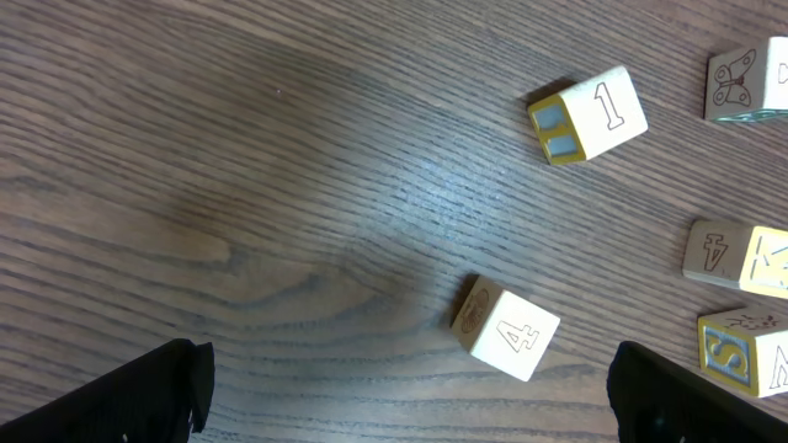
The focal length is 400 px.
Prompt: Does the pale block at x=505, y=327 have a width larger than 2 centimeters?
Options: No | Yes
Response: Yes

